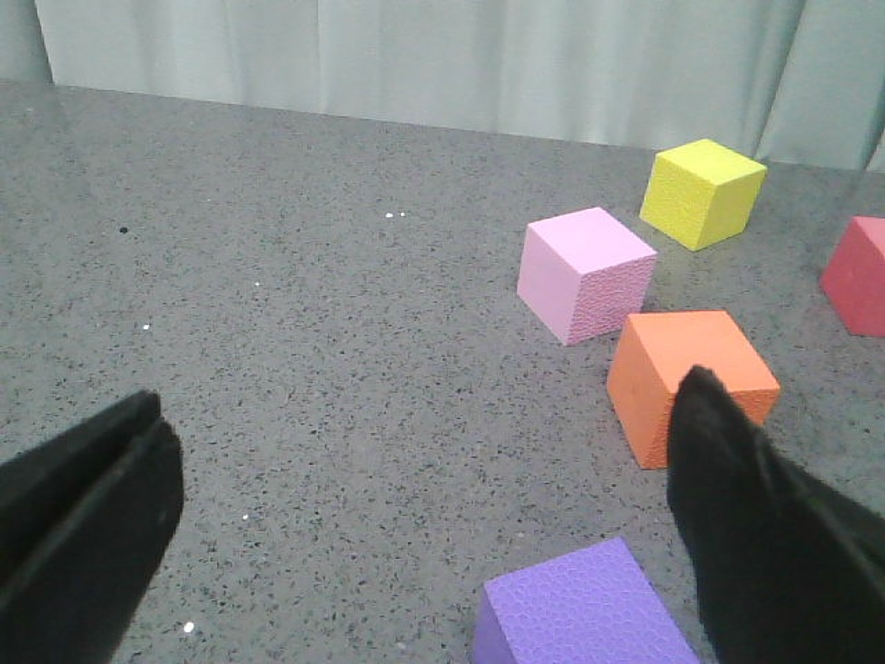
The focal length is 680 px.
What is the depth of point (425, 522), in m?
0.34
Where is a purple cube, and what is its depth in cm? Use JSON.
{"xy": [585, 607], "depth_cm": 24.7}
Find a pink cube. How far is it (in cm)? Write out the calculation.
Position in the image: (852, 282)
Opposite edges: (852, 219), (852, 332)
Size in the image = 332 - 219 = 113 px
True size ≈ 8.0 cm
Depth = focal length · true size / size in the image = 680 · 8.0 / 113 = 48.1 cm
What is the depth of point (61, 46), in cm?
70.6
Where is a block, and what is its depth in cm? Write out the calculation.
Position in the image: (701, 192)
Opposite edges: (651, 175), (749, 213)
Size in the image = √((749 - 651)² + (213 - 175)²) = 105 px
True size ≈ 8.6 cm
Depth = focal length · true size / size in the image = 680 · 8.6 / 105 = 55.7 cm
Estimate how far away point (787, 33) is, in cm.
61.8
